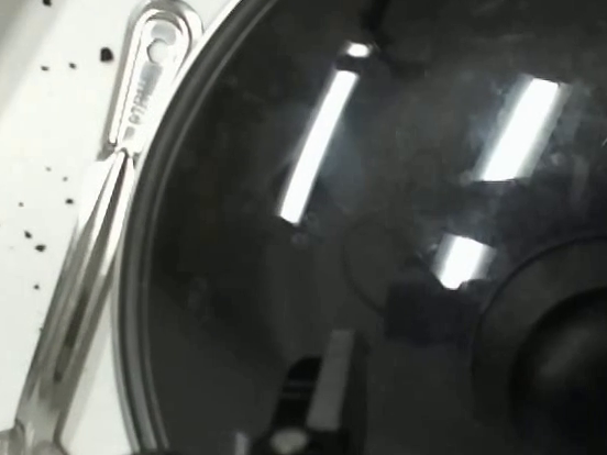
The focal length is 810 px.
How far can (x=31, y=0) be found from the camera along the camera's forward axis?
331mm

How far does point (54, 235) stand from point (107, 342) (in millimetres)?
47

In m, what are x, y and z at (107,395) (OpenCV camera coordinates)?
(-0.078, 0.068, 0.340)

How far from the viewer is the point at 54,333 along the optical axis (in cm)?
33.5

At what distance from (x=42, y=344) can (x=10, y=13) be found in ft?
0.416

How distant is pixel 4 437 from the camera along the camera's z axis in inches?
13.58

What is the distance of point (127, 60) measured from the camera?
0.325 meters

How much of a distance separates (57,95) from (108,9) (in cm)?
3.8

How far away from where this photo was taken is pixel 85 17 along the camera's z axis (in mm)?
329

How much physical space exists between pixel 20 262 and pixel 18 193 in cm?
2.7

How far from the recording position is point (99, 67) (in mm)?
329

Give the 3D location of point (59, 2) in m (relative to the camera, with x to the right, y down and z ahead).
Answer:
(-0.090, -0.085, 0.331)

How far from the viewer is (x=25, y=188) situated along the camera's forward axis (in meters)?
0.338

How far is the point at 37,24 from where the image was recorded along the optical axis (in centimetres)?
33.3
